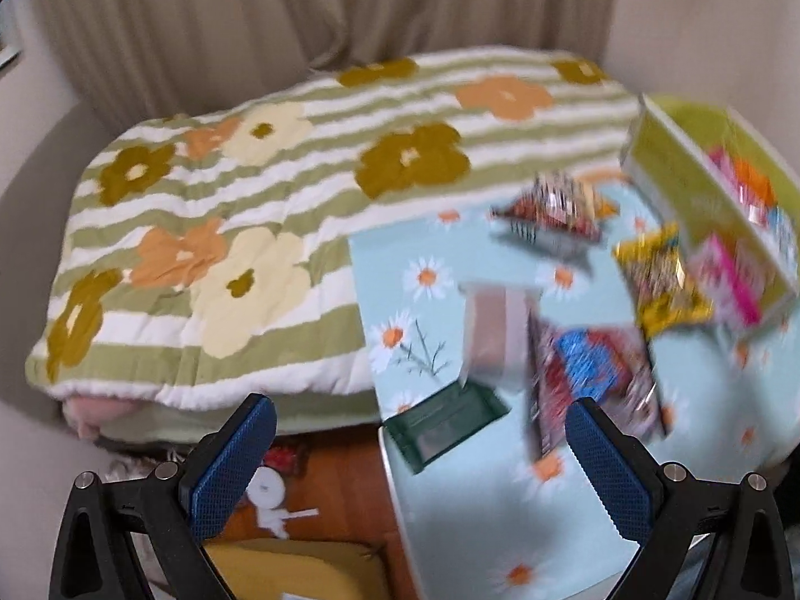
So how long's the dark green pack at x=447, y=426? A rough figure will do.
~9 centimeters.
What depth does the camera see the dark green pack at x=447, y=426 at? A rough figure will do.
~27 centimeters.
